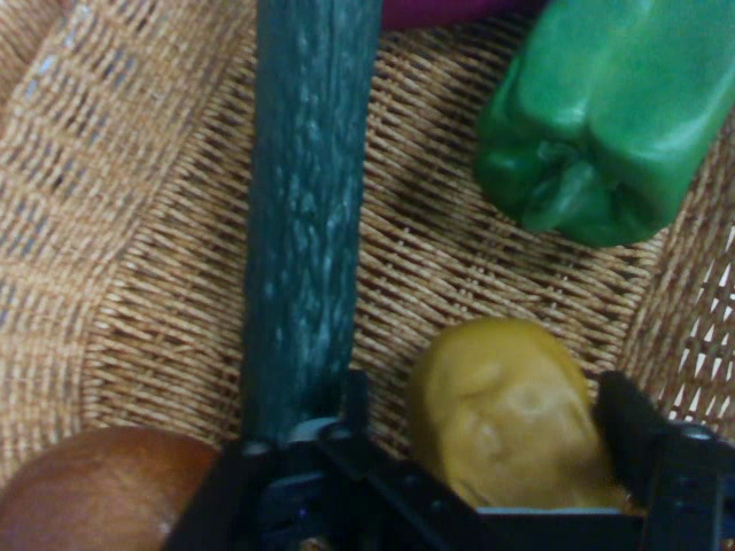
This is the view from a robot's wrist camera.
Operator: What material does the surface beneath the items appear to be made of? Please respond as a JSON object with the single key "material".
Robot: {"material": "woven wicker"}
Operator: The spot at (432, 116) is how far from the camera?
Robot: 25.4 cm
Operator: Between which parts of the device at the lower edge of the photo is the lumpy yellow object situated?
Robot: Between the black gripper fingers.
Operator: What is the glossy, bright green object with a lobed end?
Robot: The glossy, bright green object is a bell pepper.
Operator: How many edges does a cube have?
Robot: A cube has twelve edges.
